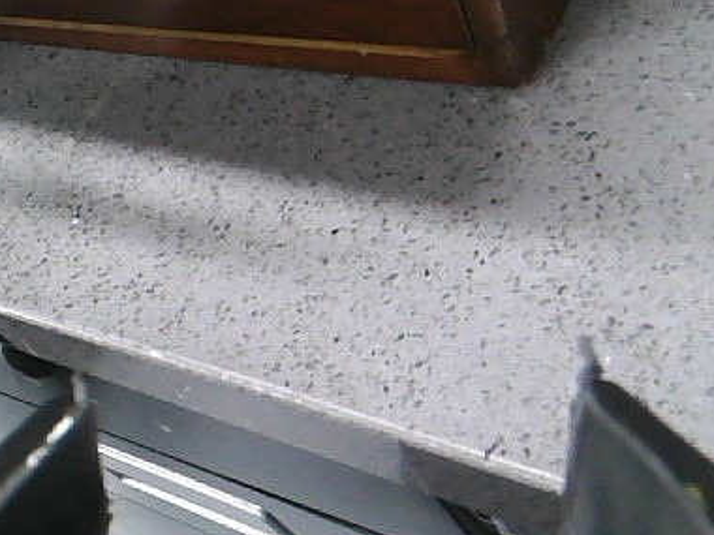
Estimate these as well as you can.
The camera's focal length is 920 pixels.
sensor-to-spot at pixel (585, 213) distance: 26.0 centimeters
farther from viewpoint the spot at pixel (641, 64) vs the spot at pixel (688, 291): The spot at pixel (641, 64)
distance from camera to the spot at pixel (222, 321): 28.5 centimeters
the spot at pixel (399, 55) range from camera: 30.4 centimeters
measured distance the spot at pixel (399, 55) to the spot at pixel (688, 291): 12.4 centimeters
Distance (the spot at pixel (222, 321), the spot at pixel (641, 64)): 15.2 centimeters
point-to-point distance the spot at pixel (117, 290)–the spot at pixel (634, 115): 17.5 centimeters
